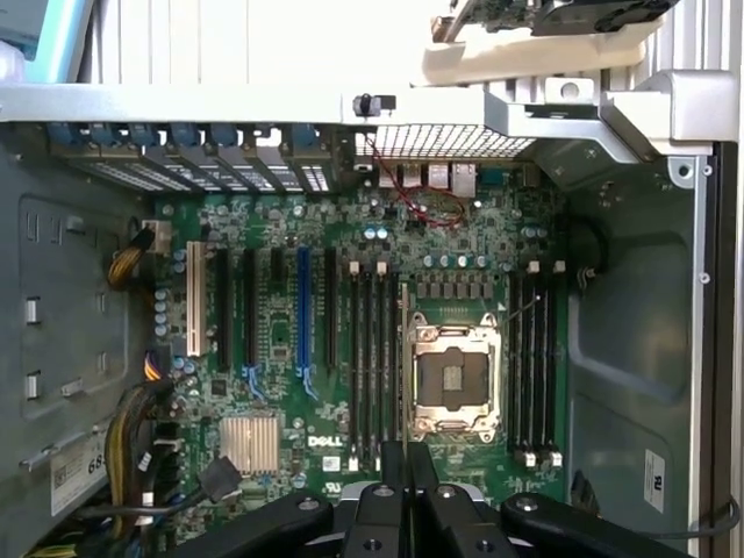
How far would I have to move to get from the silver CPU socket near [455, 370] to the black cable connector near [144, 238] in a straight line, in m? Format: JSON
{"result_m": 0.242}
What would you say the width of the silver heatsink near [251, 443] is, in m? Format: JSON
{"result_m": 0.045}
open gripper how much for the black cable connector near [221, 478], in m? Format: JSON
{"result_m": 0.024}
